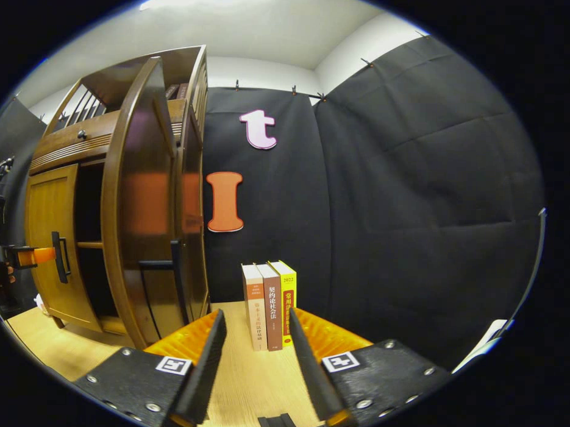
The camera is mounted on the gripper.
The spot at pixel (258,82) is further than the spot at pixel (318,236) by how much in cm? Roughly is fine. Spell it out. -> Sixty-five centimetres.
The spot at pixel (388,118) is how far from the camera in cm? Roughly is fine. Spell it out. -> Seventy centimetres.
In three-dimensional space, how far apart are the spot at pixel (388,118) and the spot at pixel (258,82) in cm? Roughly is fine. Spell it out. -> One hundred sixty-seven centimetres.
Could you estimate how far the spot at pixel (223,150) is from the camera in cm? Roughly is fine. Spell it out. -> Ninety-three centimetres.
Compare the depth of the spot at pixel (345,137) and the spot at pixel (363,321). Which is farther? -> The spot at pixel (345,137).
